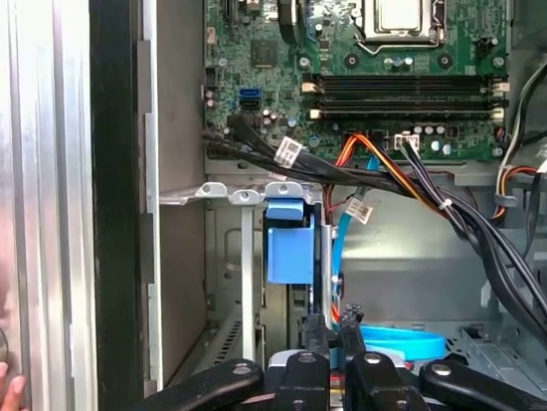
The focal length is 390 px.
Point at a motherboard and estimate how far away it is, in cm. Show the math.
Pixel: (342, 35)
Edges: (206, 47), (505, 47)
Size in the image = 505 - 206 = 299 px
Actual size ≈ 24.4 cm
Distance from the camera = focal length × actual size / size in the image = 390 × 24.4 / 299 = 31.8 cm
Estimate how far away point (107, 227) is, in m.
0.168
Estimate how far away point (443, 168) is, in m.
0.332
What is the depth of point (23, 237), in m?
0.347
